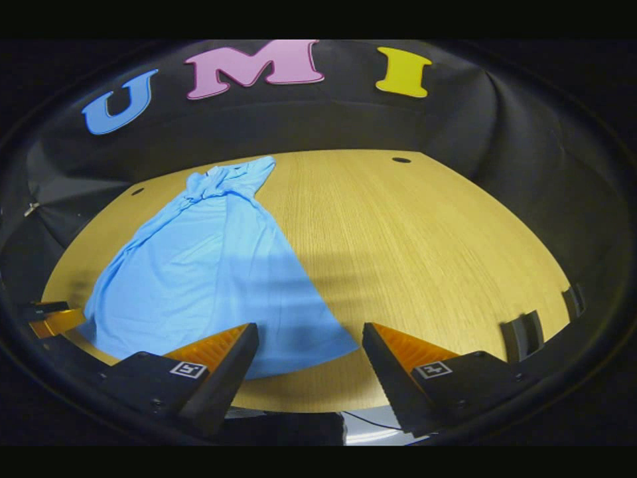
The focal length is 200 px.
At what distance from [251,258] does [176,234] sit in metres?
0.184

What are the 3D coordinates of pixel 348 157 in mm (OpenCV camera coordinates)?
(91, -280, 555)

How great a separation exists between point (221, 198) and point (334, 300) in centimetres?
33.5

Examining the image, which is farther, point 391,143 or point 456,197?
point 391,143

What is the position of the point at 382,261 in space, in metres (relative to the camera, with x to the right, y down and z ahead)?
(0.077, 0.030, 0.232)

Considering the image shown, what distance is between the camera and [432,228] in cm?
27.7

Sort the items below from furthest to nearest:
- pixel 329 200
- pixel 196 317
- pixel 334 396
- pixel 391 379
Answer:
1. pixel 329 200
2. pixel 196 317
3. pixel 334 396
4. pixel 391 379

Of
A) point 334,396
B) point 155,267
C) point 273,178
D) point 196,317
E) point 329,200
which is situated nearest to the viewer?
point 334,396

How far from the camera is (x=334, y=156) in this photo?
0.566 m

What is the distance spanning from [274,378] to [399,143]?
0.812 meters

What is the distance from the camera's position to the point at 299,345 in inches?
6.13

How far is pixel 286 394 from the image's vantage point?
11.5cm

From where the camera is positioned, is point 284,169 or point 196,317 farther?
point 284,169

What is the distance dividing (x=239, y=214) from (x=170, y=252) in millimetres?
143

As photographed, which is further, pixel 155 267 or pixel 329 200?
pixel 329 200

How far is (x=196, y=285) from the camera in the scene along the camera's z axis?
0.683 feet

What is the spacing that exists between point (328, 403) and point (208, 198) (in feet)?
1.514

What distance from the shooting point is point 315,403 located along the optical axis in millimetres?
108

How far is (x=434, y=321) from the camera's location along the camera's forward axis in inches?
6.36

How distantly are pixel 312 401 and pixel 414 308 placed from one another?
0.143 meters

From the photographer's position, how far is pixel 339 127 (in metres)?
0.569

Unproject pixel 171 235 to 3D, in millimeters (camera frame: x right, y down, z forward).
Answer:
(-269, -15, 293)

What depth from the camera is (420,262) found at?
226 millimetres
